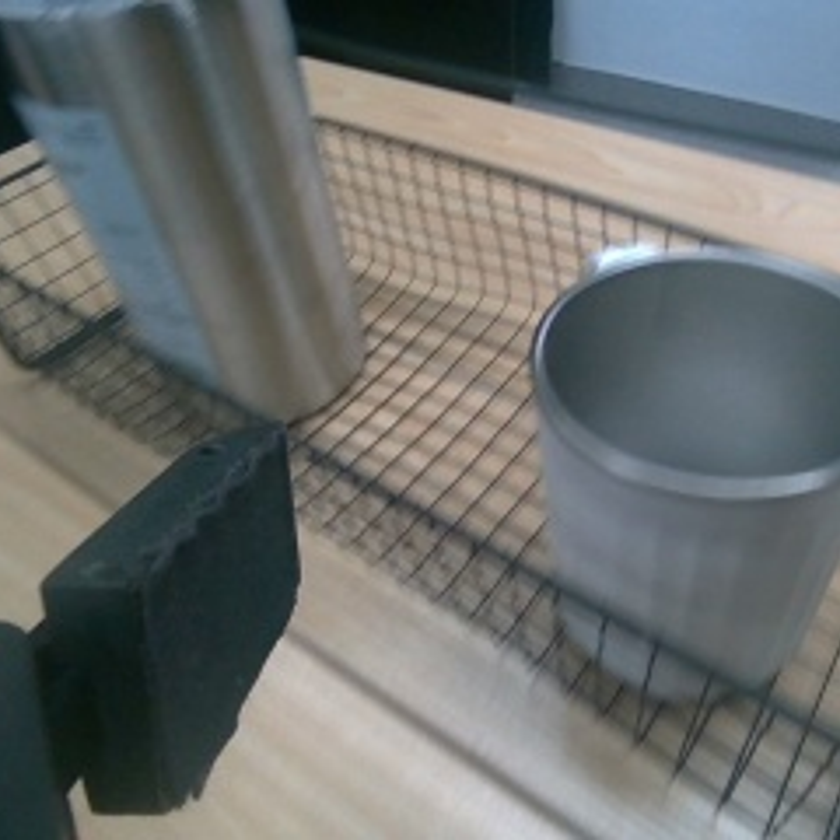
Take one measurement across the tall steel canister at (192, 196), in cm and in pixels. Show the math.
Real size ≈ 7.8 cm
Endpoints: (85, 222), (320, 167)
Size in pixels = sqrt((320 - 85)^2 + (222 - 167)^2) = 241 px
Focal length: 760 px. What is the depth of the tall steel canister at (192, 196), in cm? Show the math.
Distance from the camera = focal length * real size / size in pixels = 760 * 7.8 / 241 = 24.6 cm
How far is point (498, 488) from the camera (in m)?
0.285
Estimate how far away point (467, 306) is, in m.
0.364
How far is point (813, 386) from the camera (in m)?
0.209
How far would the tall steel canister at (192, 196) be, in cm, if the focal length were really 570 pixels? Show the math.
Distance from the camera = focal length * real size / size in pixels = 570 * 7.8 / 241 = 18.4 cm
